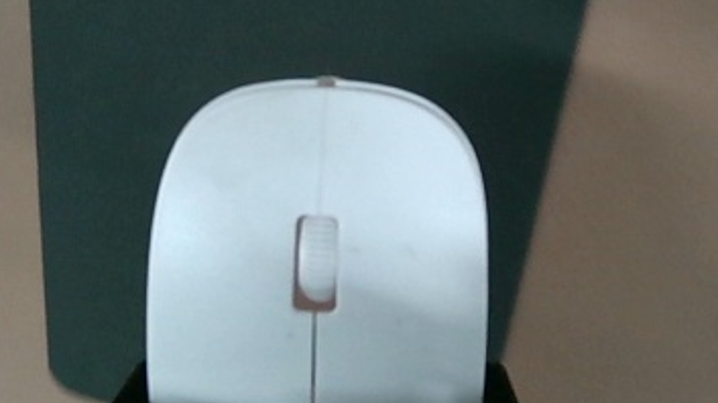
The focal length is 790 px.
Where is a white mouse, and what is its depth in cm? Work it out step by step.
Pixel: (318, 298)
Endpoints: (147, 343), (485, 343)
Span in pixels = 485 − 147 = 338 px
Real span ≈ 6.0 cm
Depth = focal length × real span ÷ span in pixels = 790 × 6.0 ÷ 338 = 14.0 cm
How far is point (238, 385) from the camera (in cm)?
14.1
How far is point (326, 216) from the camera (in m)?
0.135
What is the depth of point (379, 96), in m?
0.135
